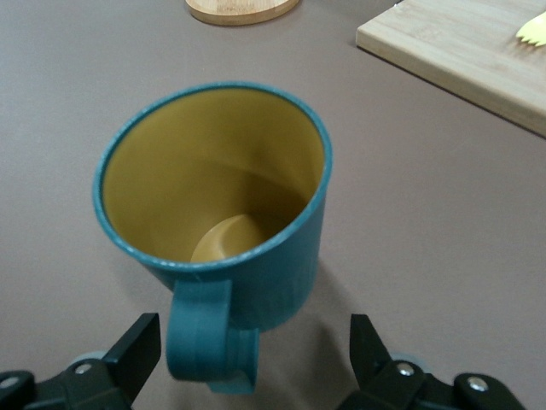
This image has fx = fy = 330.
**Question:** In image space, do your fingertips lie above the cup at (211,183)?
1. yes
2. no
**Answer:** 2

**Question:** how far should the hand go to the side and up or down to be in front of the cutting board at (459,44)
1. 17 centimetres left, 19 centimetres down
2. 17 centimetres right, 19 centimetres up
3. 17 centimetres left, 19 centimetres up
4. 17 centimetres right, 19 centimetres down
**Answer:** 2

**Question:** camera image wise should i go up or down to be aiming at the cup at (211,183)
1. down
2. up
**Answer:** 2

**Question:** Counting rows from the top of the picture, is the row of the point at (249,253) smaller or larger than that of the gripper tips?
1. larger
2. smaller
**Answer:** 2

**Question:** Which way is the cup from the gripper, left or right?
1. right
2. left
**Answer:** 2

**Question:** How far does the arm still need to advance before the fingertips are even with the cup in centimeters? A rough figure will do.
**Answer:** 2 centimetres

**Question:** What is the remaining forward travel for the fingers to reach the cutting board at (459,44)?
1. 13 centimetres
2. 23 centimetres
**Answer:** 1

